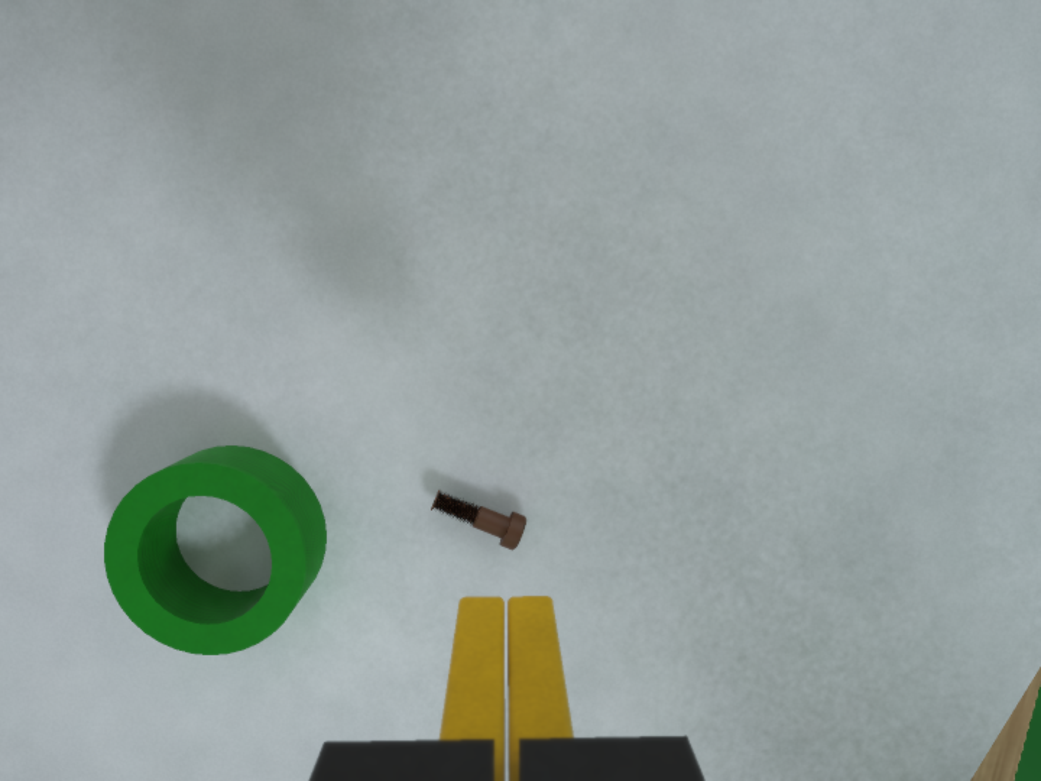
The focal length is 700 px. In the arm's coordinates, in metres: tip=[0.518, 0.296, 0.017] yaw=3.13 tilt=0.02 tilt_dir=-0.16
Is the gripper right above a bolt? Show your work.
Bolt: at (485, 519)
Going straight down, the gripper lands at: (511, 524)
Offset right in the picture: about -0.006 m
Offset up in the picture: about 0.001 m
Picture right, in the arm's axes = (cos(yaw), sin(yaw)) = (cos(3.13), sin(3.13)) = (-1.000, 0.012)
Picture up, in the arm's axes = (-sin(yaw), cos(yaw)) = (-0.012, -1.000)
Move = offset right * picture right + offset up * picture up = -0.006 * (-1.000, 0.012) + 0.001 * (-0.012, -1.000) = (0.006, -0.001) m
Target = tip + move = (0.518, 0.296) + (0.006, -0.001) = (0.524, 0.295) m
Length of the move = sqrt(0.006^2 + (-0.001)^2) = 0.006 m
Lined up (within 0.02 m)? 0.006 < 0.02, so yes
